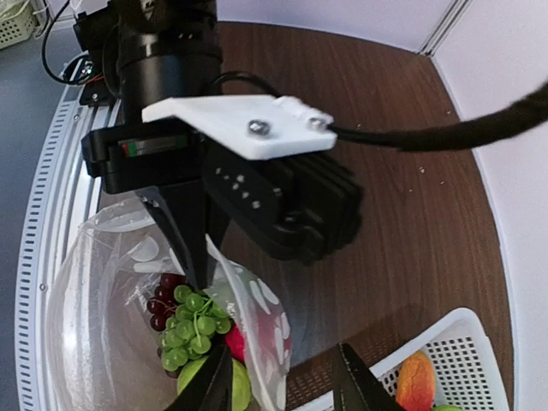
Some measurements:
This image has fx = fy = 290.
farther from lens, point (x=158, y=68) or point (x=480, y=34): Point (x=480, y=34)
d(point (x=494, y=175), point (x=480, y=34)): 34.2 centimeters
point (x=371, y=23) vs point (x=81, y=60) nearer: Point (x=81, y=60)
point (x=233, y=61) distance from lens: 49.3 centimeters
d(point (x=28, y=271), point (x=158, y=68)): 37.6 centimeters
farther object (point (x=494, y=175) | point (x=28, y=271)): Point (x=494, y=175)
